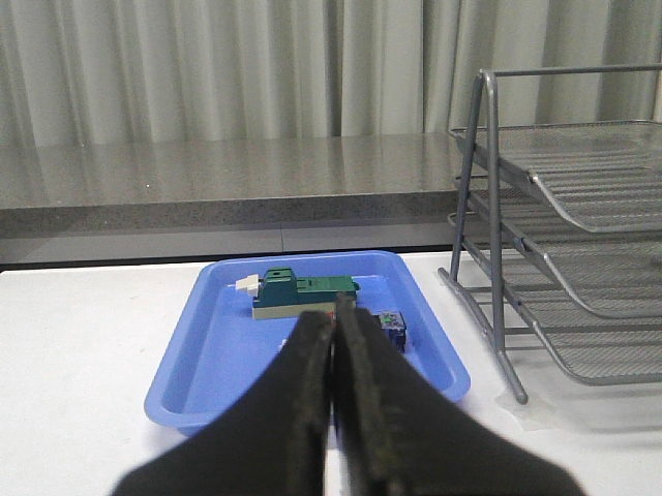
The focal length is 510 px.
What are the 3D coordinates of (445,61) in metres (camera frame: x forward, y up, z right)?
(1.238, 0.398, 0.275)

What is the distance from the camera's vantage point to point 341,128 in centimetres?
129.4

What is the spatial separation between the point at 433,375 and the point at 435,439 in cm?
40.7

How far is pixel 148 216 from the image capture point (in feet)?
2.399

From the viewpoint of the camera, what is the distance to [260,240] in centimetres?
75.6

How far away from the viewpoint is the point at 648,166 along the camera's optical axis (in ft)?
1.796

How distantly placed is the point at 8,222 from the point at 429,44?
3.209 ft

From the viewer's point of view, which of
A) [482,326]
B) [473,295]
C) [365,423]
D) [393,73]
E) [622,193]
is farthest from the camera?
[393,73]

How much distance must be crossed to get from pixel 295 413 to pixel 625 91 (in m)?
1.472

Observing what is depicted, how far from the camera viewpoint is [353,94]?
127.0cm

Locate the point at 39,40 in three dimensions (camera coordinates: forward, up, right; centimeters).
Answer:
(120.1, 43.3, -68.6)

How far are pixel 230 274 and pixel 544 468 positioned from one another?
0.623 meters

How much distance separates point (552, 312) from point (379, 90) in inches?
33.60

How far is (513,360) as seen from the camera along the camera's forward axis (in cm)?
48.9

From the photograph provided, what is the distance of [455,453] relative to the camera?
0.063 m

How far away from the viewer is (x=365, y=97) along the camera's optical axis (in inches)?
50.75

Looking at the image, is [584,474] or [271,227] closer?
[584,474]

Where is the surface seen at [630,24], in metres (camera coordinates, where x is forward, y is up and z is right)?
(1.239, 0.488, 0.724)

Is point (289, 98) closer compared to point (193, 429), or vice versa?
point (193, 429)

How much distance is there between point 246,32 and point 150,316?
0.845 metres

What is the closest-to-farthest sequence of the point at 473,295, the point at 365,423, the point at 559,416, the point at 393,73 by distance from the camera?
the point at 365,423 → the point at 559,416 → the point at 473,295 → the point at 393,73

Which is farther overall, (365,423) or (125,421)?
(125,421)

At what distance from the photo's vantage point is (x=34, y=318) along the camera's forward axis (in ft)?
1.981
